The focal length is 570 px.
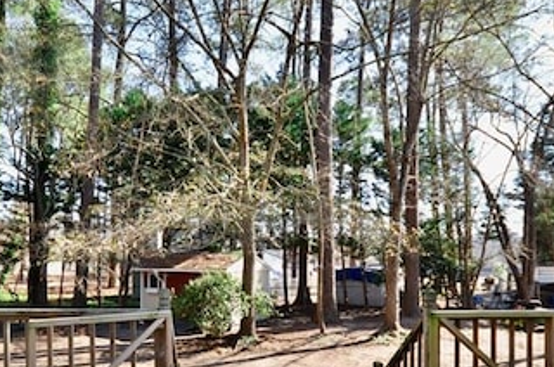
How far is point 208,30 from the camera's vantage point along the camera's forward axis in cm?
1364

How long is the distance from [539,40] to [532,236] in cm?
608

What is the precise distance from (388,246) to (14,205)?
37.0 feet

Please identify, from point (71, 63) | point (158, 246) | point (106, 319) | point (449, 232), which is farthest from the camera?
point (449, 232)

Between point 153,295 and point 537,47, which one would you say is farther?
point 537,47

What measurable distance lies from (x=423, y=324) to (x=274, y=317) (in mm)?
11991

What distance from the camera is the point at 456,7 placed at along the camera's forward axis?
11476 mm

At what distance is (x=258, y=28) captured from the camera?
9717 millimetres

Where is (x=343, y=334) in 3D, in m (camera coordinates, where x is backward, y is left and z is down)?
(-12.00, -1.42, 3.27)

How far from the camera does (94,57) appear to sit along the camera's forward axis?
51.0 feet

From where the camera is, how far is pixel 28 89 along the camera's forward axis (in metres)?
14.1

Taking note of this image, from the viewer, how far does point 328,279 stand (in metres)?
13.0

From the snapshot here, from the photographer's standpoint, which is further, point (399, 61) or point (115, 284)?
point (115, 284)

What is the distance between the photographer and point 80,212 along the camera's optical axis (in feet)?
48.7

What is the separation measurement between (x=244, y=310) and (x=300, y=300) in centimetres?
767

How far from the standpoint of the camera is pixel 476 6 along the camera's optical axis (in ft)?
36.9

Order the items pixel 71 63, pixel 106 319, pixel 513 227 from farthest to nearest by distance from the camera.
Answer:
pixel 513 227 → pixel 71 63 → pixel 106 319

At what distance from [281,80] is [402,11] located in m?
2.75

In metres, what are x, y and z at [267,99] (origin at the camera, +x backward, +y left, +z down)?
(-10.53, 0.19, -1.48)

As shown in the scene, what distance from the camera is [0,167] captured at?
1631 cm

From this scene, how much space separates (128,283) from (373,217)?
402 inches

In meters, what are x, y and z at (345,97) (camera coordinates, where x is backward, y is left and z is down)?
(-20.35, -2.34, -2.90)
